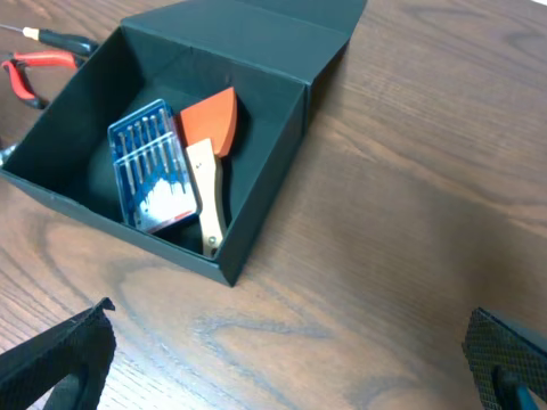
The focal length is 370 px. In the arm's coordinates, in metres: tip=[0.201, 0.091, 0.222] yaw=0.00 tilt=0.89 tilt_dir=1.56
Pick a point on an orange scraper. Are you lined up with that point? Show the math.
Orange scraper: at (206, 117)
Where the gripper would land if it went straight down: (283, 372)
Gap right in the image ≈ -0.078 m
Gap up in the image ≈ 0.232 m
Image right, in the arm's axes = (cos(yaw), sin(yaw)) = (cos(0.00), sin(0.00)) = (1.000, 0.000)
Image up, in the arm's axes = (-sin(yaw), cos(yaw)) = (0.000, 1.000)
Move = gap right × image right + gap up × image up = -0.078 × (1.000, 0.000) + 0.232 × (0.000, 1.000) = (-0.078, 0.232) m
New position = tip + move = (0.201, 0.091) + (-0.078, 0.232) = (0.123, 0.323) m
Length of the move = √((-0.078)² + 0.232²) = 0.245 m
Lined up (within 0.02 m)? 0.245 ≥ 0.02, so no
